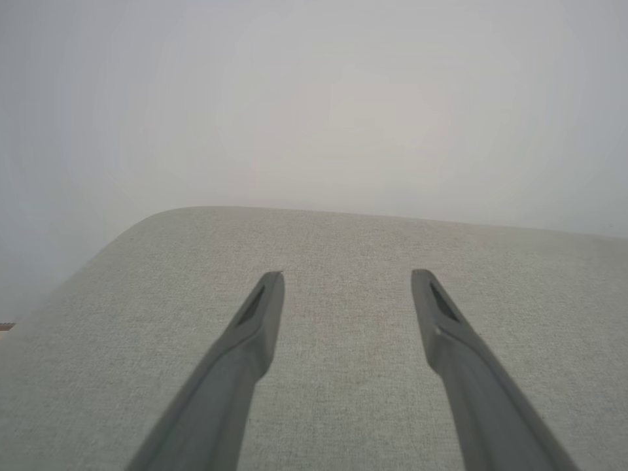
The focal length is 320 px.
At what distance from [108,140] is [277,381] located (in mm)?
612

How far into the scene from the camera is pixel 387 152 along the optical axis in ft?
1.926

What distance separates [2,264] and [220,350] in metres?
1.025

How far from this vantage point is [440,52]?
0.486m

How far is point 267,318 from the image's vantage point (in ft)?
0.294

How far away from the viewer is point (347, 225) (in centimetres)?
43.5

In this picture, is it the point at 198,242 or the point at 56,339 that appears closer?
the point at 56,339

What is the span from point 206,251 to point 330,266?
0.154 m

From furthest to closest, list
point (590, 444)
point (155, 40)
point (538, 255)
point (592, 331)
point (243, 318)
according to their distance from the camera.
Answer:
1. point (155, 40)
2. point (538, 255)
3. point (592, 331)
4. point (590, 444)
5. point (243, 318)

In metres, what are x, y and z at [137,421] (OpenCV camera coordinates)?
(-0.118, 0.125, 0.224)

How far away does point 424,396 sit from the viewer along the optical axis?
0.724 ft

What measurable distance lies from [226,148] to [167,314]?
0.397m

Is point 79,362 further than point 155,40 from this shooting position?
No

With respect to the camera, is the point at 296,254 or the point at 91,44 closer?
the point at 296,254

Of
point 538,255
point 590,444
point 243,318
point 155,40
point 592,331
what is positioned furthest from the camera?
point 155,40

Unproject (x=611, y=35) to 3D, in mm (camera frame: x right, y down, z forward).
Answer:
(479, -324, 421)

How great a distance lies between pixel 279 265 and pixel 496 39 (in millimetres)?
495

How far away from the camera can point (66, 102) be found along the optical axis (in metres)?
0.599

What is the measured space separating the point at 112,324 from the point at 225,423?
11.47 inches

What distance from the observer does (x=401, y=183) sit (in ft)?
2.020

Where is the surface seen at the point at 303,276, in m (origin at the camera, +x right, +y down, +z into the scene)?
(-0.009, 0.043, 0.338)

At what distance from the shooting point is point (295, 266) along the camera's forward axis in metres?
0.353

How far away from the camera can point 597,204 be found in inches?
23.14
